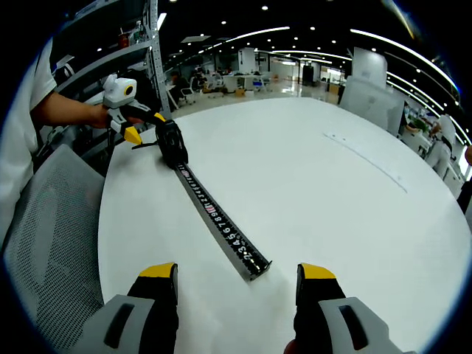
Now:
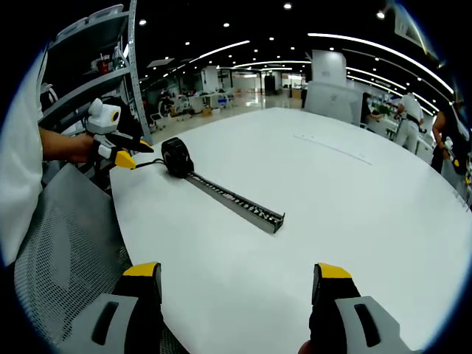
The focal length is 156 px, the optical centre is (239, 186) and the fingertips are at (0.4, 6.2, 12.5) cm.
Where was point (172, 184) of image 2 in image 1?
[159, 172]
